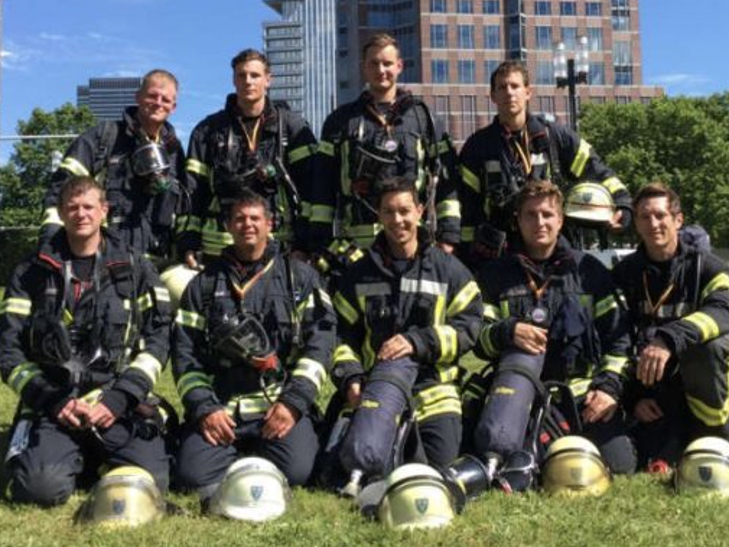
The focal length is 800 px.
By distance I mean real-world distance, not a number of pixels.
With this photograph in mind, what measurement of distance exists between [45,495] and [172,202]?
231 cm

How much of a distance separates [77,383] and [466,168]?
125 inches

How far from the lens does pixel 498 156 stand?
19.4ft

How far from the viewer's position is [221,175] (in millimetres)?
5872

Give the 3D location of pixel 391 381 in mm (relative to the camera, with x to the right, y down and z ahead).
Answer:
(158, 622, 4590)

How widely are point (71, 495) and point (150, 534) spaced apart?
108 cm

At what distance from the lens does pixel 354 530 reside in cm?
376

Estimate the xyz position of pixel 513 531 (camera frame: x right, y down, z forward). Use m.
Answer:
(0.68, 1.19, 3.66)

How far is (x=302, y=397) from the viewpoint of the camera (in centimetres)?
473

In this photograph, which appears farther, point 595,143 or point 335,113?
point 595,143

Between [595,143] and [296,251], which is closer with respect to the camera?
[296,251]

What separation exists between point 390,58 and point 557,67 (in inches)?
610

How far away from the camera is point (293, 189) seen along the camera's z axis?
6047 millimetres

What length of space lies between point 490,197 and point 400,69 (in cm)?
116

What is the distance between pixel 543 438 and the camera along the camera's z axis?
482cm

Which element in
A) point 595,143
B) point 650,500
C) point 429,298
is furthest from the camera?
point 595,143

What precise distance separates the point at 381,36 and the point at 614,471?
3.32m

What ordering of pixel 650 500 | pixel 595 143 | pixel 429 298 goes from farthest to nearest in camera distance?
pixel 595 143 → pixel 429 298 → pixel 650 500

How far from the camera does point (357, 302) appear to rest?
5061 millimetres

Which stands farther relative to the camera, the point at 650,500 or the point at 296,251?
the point at 296,251

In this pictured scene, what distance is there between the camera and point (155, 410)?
488 cm

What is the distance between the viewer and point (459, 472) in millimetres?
4303

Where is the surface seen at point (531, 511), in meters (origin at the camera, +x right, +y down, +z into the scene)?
(0.84, 1.19, 3.97)
